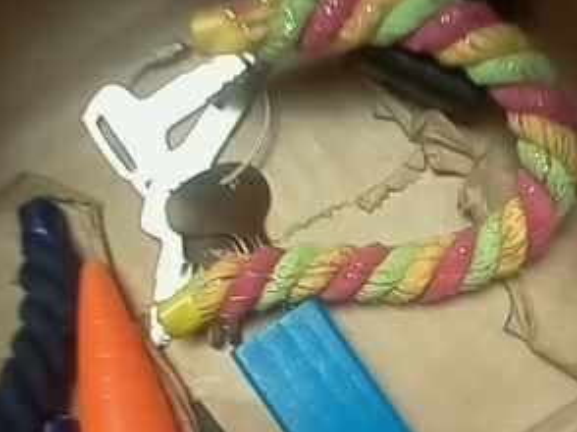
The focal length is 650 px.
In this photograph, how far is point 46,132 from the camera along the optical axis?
219 mm

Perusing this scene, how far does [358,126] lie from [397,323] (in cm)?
6.4

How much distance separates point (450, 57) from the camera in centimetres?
17.5

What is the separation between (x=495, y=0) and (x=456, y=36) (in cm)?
3.0

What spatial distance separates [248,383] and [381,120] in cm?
9.2

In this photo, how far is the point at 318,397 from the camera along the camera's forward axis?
7.15 inches

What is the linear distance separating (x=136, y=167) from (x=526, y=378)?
0.451 feet

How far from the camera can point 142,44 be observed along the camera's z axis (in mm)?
222

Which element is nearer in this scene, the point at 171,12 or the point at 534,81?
the point at 534,81

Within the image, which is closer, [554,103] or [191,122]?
[554,103]

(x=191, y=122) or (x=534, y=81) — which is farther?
(x=191, y=122)

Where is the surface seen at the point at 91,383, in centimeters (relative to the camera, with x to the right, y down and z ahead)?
(-5.6, 4.7, 18.6)

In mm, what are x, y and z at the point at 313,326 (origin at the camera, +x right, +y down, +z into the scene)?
(6, 32, 187)

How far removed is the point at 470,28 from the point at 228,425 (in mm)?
131

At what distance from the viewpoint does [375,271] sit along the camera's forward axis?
18.7cm

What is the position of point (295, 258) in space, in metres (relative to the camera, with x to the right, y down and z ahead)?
(0.002, 0.012, 0.189)

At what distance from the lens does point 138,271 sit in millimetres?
206

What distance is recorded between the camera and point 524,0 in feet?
0.641

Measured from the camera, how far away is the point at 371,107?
0.695 feet

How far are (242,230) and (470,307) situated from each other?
0.074 meters

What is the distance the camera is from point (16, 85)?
8.51 inches
